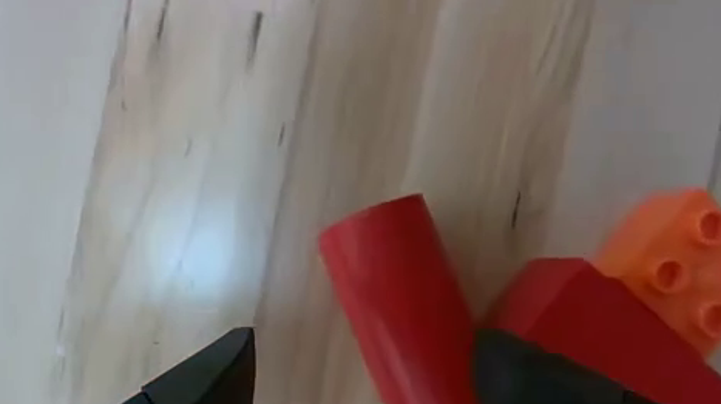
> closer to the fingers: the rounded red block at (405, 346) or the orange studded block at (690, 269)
the rounded red block
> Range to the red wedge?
11.6 cm
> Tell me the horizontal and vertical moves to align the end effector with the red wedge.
right 6.1 cm; down 0.5 cm
